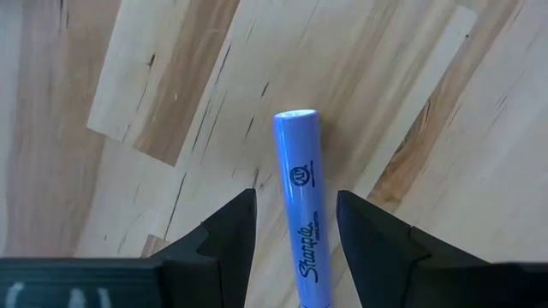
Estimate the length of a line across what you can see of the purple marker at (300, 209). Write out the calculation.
Physical span: about 1.6 cm
Edge pixels: (286, 211), (324, 207)
Span in the image = sqrt((324 - 286)^2 + (211 - 207)^2) = 38 px
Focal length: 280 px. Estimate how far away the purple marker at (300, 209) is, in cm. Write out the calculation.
Depth = focal length * physical span / span in the image = 280 * 1.6 / 38 = 11.8 cm
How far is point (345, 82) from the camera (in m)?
0.12
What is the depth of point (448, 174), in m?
0.13
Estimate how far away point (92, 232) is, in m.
0.14
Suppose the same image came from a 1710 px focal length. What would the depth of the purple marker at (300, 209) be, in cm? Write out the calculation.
Depth = focal length * physical span / span in the image = 1710 * 1.6 / 38 = 72.0 cm
